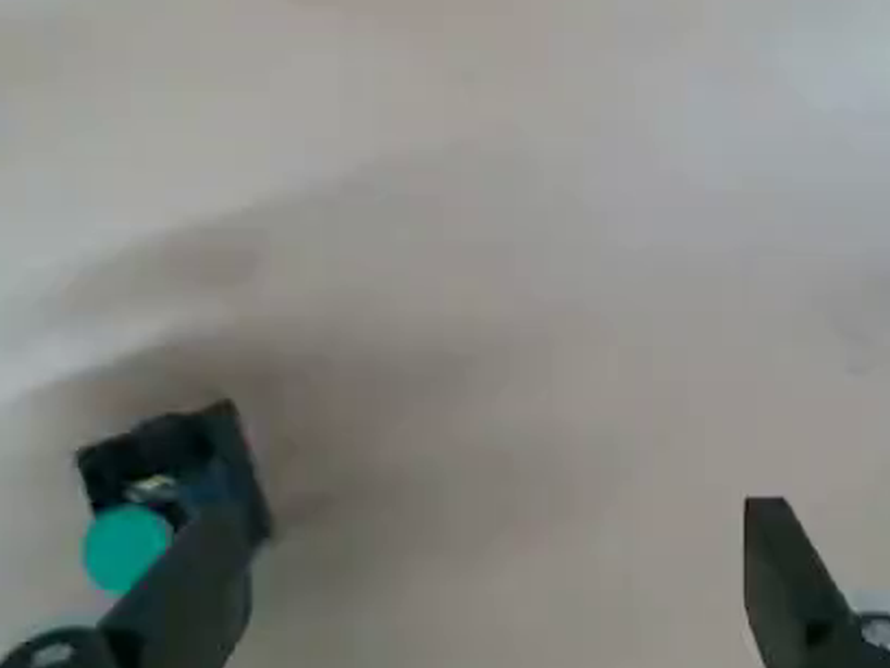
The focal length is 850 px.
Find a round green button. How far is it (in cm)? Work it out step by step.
Pixel: (129, 534)
Edge pixels: (89, 577), (154, 512)
Apparent span = sqrt((154 - 89)^2 + (577 - 512)^2) = 92 px
Real span ≈ 3.9 cm
Distance from the camera = focal length * real span / apparent span = 850 * 3.9 / 92 = 36.0 cm
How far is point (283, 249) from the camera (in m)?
0.443
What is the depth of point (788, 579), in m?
0.110
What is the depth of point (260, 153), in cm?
44.4
